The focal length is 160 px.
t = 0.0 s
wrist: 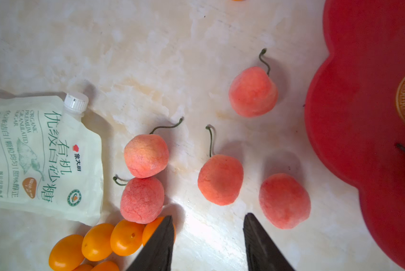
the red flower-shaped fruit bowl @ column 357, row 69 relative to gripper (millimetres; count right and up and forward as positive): 140, 68, 93
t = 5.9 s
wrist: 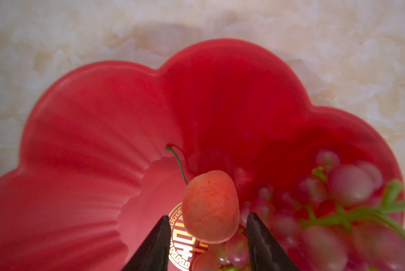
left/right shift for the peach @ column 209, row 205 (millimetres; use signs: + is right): 2
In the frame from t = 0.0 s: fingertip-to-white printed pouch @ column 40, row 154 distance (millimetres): 239
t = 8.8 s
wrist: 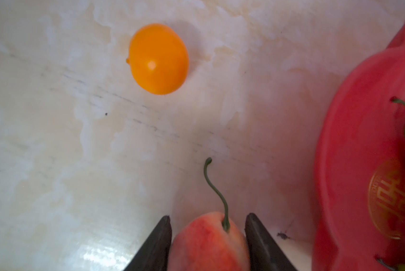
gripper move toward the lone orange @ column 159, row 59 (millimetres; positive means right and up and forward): -22, 81, 23
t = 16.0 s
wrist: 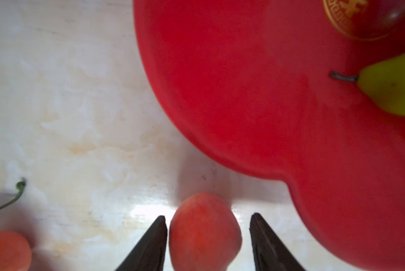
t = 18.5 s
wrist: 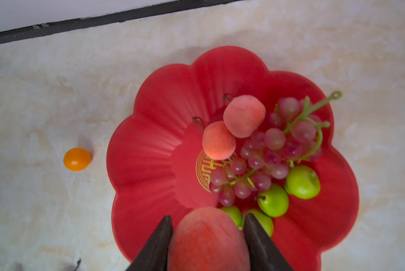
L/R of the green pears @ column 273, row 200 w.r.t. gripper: right
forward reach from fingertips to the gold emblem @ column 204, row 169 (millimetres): 110
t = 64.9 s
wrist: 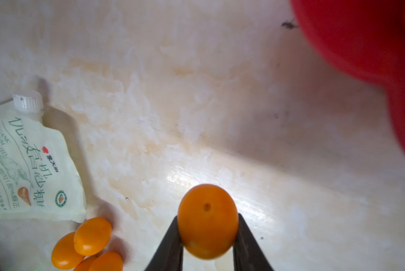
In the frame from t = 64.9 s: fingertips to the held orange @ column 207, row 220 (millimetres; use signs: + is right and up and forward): 0, 20, -13
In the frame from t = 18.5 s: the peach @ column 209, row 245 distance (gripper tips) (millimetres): 21
